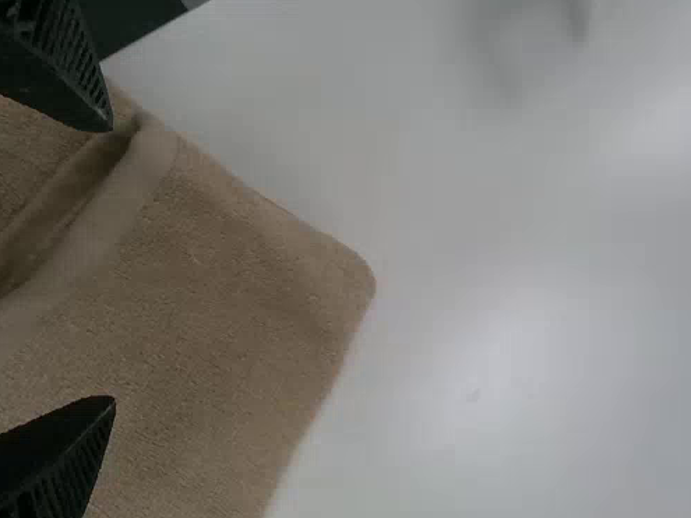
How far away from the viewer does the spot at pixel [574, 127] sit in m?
~0.454 m.
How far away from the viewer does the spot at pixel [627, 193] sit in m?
~0.482 m.
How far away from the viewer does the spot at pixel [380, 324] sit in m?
~0.338 m.
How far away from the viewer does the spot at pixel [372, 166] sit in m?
~0.346 m.
